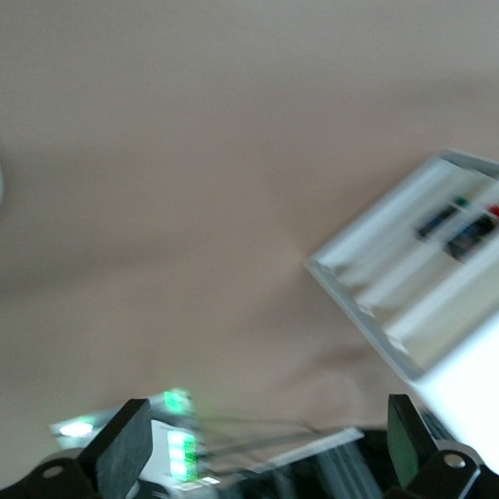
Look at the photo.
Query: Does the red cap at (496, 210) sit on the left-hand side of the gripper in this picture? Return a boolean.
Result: false
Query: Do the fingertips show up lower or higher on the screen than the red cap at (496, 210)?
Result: lower
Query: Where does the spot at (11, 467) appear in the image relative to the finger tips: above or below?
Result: below
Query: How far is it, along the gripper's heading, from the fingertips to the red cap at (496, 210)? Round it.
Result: 0.33 m
